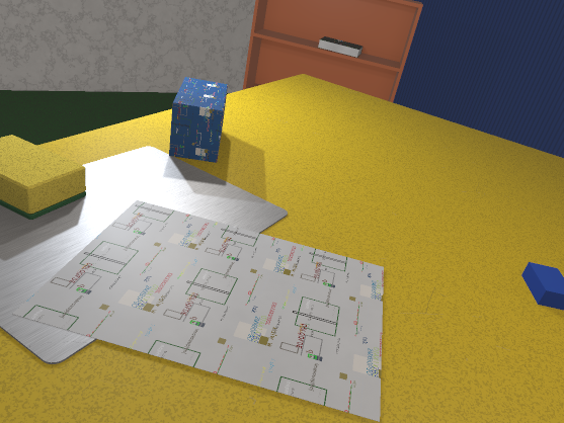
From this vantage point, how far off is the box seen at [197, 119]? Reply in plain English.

Approximately 65.2 cm.

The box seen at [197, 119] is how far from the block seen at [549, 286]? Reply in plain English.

Approximately 48.6 cm.

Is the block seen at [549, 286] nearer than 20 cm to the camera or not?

Nope

